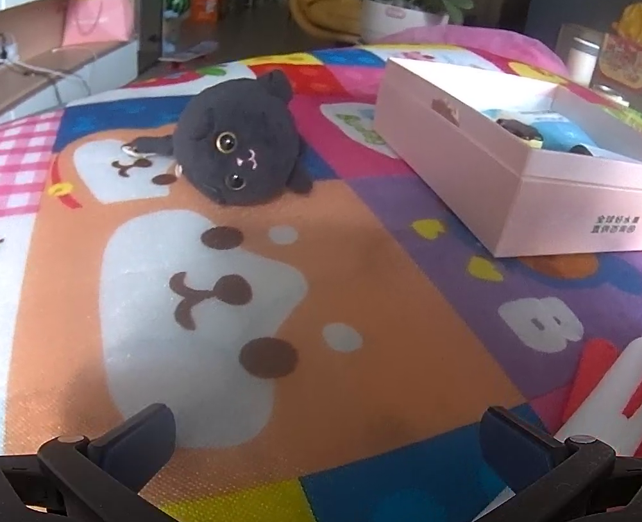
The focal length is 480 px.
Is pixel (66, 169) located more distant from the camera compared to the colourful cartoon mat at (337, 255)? Yes.
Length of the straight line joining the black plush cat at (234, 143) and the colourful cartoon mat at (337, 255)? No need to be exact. 0.08 metres.
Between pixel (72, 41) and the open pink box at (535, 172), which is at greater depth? Pixel (72, 41).
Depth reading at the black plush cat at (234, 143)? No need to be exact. 0.23 metres.
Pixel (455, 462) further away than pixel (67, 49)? No.
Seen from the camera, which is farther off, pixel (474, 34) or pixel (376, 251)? Pixel (474, 34).
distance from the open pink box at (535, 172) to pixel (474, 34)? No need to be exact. 0.79 metres.
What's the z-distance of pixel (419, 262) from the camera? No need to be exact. 0.25 metres.
